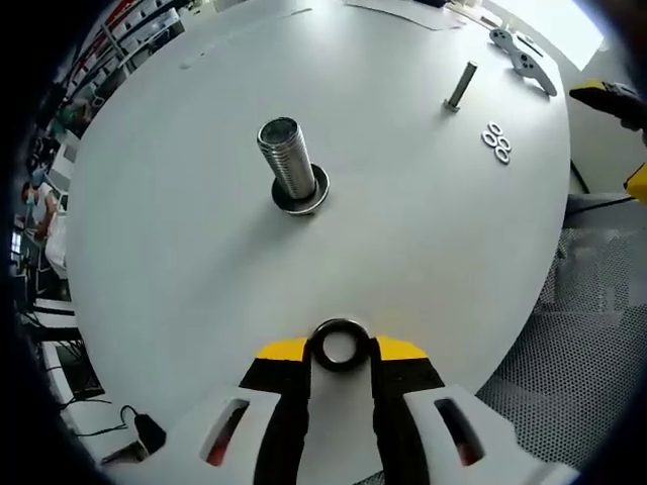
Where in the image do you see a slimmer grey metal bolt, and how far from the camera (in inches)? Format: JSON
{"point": [460, 84], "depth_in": 5.0}
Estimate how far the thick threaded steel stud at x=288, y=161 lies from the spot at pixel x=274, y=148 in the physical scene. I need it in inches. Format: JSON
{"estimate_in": 0.4}
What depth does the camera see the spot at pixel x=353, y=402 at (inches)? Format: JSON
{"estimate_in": 4.5}
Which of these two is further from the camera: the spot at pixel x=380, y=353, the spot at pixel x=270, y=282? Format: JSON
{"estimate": "spot at pixel x=270, y=282"}
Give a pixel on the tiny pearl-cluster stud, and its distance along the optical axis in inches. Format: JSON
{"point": null, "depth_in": null}
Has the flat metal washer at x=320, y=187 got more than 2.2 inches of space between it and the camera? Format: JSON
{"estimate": true}
